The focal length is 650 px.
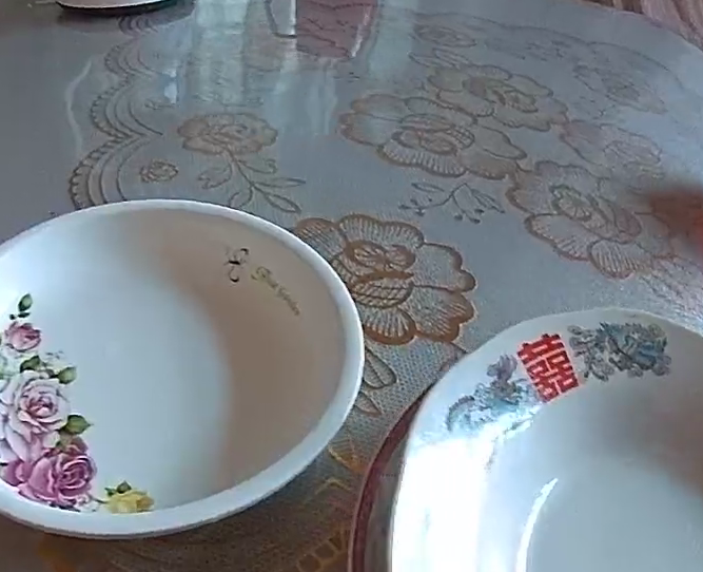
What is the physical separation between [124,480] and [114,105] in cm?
28.3

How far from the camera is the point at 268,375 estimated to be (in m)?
0.228

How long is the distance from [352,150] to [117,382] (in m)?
0.209

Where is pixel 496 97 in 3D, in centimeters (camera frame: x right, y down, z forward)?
(11.0, -14.5, 47.1)

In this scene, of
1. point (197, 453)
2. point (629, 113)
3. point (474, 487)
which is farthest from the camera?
point (629, 113)

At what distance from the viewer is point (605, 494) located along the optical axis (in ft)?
0.661

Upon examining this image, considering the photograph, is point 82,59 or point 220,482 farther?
point 82,59

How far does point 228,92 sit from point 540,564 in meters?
0.343

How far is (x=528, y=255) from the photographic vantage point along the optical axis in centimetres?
31.8

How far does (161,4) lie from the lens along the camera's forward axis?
1.762 ft

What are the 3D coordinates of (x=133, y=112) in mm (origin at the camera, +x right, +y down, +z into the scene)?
(-132, -113, 380)

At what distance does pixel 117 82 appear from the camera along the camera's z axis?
0.415 m

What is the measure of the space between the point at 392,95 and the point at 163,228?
0.238 meters

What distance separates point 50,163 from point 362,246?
180mm

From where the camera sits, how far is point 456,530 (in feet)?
0.531

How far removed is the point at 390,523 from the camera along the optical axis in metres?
0.150

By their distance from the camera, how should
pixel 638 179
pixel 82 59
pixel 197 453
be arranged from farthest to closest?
pixel 82 59
pixel 638 179
pixel 197 453

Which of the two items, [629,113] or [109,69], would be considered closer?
[109,69]

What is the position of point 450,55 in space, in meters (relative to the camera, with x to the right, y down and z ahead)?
(0.086, -0.198, 0.525)

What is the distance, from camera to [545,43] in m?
0.611

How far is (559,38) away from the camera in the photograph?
2.092 ft

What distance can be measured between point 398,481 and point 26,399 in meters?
0.132

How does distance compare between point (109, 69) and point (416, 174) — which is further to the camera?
point (109, 69)
